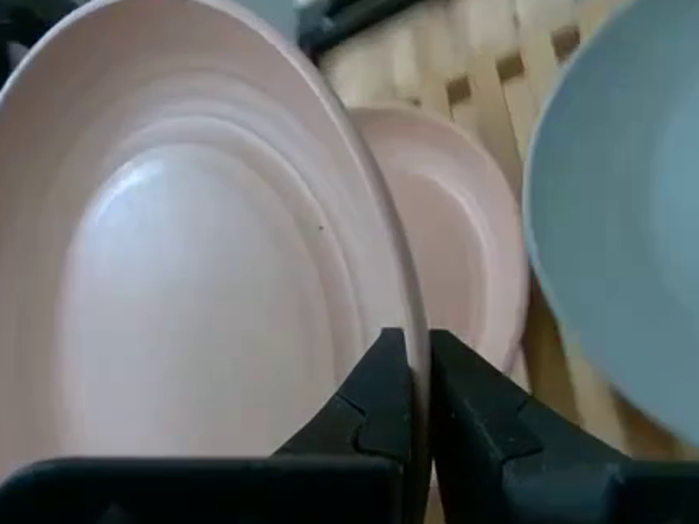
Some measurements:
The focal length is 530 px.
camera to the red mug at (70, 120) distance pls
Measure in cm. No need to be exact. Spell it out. no red mug in view
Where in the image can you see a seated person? not in view
For this image, determine the depth of pixel (23, 196). Measure in cm. No need to be exact. Spell it out. nineteen centimetres
